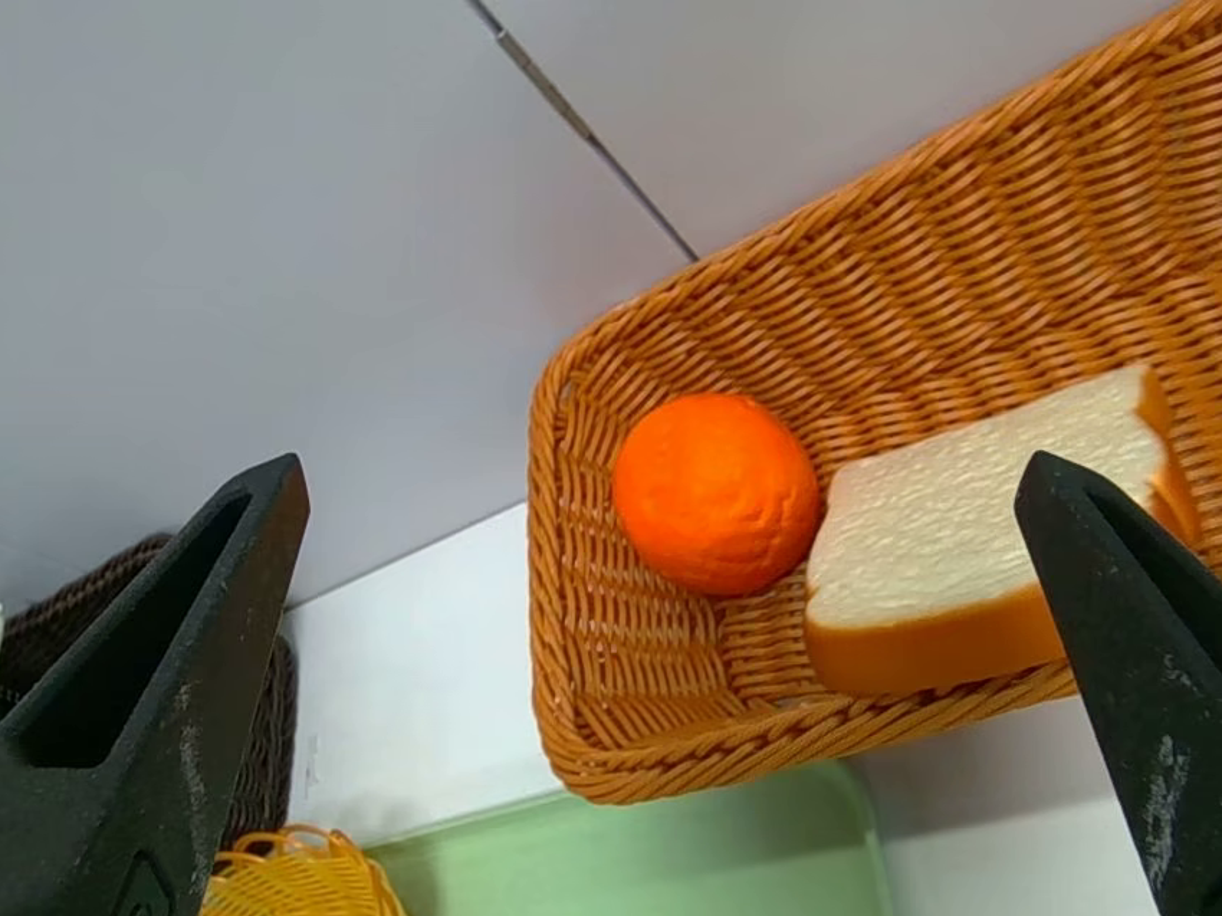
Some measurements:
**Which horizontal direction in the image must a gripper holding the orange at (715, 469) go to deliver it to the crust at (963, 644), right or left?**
right

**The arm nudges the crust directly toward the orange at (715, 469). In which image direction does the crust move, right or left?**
left

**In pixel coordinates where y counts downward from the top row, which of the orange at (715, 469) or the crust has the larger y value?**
the crust

